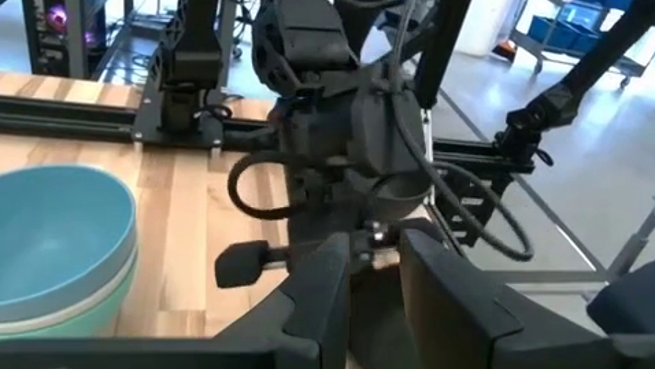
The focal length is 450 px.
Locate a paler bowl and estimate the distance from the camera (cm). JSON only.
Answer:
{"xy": [33, 324], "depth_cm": 29.1}

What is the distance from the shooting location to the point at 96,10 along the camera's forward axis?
2166 mm

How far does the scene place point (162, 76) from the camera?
1.967ft

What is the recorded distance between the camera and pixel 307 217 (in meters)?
0.342

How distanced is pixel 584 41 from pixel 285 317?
5.563 meters

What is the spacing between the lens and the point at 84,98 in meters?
0.708

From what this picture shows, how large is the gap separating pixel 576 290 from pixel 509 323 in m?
2.233

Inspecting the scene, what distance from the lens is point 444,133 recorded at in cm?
296.5

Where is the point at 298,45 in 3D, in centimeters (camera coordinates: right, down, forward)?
(-2.3, -10.7, 34.1)

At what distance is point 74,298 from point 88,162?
0.337 meters

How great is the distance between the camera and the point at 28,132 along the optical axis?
0.598 m

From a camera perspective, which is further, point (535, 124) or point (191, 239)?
point (535, 124)

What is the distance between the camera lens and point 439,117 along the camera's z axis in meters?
3.175

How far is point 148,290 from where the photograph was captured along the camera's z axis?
445 mm

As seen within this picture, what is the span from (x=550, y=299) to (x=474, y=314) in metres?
2.086

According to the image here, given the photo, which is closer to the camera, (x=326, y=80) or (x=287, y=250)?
(x=326, y=80)

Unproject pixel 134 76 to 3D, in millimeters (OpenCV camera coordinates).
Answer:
(-992, -559, 2276)

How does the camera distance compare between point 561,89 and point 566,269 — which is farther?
point 566,269
